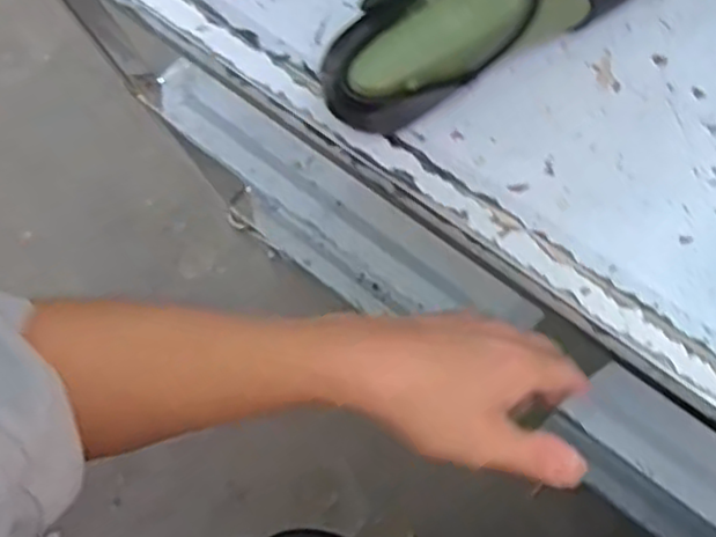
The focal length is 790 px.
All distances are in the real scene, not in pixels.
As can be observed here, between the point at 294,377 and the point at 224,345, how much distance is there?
3.9 cm

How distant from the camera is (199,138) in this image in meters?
0.798

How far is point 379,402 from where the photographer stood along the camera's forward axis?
39.7 cm

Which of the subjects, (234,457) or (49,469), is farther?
(234,457)

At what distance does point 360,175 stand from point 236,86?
97 mm

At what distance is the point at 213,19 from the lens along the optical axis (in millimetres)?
496

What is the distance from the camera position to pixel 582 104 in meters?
0.451

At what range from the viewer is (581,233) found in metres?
0.423

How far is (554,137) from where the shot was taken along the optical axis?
1.468 ft

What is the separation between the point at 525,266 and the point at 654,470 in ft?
1.004

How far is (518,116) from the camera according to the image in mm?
456

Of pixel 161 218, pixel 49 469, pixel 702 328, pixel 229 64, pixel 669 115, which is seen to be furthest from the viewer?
pixel 161 218

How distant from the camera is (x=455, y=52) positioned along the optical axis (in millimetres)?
386

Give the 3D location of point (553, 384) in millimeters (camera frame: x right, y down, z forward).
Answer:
(104, 61, 414)

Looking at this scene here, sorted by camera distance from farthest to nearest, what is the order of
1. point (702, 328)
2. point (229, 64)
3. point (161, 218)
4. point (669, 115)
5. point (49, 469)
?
point (161, 218)
point (229, 64)
point (669, 115)
point (702, 328)
point (49, 469)

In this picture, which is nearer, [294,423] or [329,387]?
[329,387]

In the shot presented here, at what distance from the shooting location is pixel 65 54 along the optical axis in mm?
1445

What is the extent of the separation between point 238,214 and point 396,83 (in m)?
0.728

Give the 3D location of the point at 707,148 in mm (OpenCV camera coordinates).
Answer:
(200, -69, 426)

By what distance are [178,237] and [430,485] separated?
0.552 m

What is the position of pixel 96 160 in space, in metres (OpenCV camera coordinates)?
(-0.418, -0.182, 1.386)

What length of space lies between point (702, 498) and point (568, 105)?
354 mm

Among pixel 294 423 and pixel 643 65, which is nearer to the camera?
pixel 643 65
